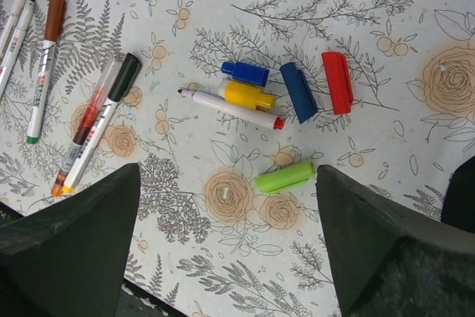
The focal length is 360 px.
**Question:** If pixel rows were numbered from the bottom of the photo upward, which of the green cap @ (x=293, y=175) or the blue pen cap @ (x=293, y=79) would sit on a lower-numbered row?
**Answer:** The green cap.

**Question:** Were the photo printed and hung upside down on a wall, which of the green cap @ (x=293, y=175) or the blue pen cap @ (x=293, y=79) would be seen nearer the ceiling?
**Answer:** The green cap.

